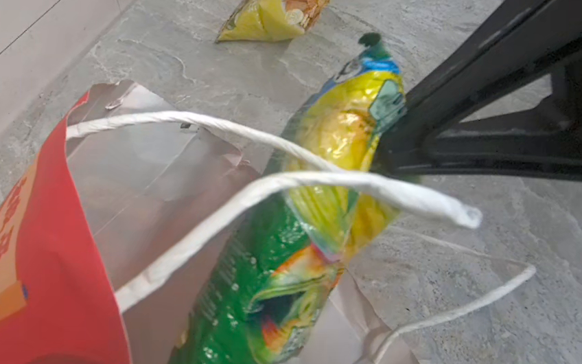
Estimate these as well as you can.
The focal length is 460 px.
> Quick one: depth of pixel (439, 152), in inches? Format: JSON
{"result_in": 7.7}
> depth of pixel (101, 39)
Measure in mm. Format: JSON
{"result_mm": 637}
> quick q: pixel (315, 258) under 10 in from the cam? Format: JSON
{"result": true}
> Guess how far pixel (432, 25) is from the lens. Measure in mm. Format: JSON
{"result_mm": 618}
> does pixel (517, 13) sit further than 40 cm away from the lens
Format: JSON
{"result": false}
